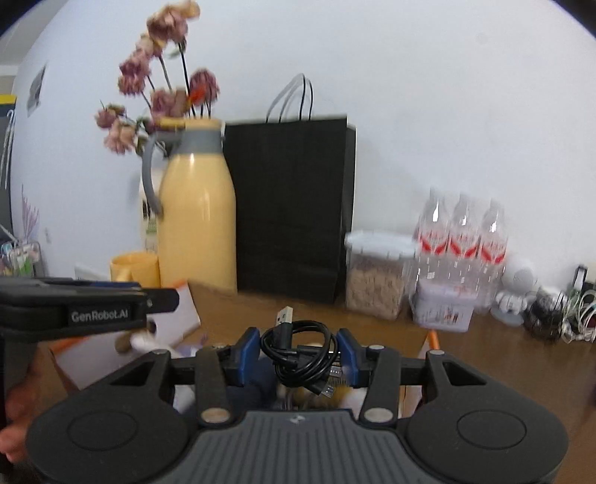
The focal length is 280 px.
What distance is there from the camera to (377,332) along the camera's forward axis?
29.3cm

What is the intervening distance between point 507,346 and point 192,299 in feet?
1.677

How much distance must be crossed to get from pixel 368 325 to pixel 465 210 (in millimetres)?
338

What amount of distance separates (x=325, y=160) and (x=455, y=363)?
0.410 meters

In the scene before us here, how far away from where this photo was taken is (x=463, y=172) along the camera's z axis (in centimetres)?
45.1

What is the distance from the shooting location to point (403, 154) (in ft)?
1.592

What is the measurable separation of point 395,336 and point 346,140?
1.006ft

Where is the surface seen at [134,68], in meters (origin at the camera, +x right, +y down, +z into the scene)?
(-0.305, -0.372, 0.344)

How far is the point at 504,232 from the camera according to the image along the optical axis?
1.361ft

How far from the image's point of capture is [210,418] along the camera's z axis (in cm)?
5.4

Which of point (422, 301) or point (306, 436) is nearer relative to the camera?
point (306, 436)

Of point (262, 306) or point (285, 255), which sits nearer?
point (262, 306)

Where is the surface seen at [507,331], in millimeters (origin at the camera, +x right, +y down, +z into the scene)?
(390, 117, 399)

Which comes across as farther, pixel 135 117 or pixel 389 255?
pixel 135 117

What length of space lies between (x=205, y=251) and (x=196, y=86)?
29.6cm

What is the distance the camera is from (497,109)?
38.2 cm

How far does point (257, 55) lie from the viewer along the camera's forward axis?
0.510 m

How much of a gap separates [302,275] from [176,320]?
0.780ft

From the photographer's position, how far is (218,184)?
1.324 feet

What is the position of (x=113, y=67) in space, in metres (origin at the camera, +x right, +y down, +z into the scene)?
(-0.704, -0.767, 0.660)

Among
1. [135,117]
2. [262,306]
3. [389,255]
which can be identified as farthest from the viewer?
[135,117]

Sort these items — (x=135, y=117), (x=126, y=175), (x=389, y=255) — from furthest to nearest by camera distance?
(x=126, y=175)
(x=135, y=117)
(x=389, y=255)

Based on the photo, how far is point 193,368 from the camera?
8.8 cm
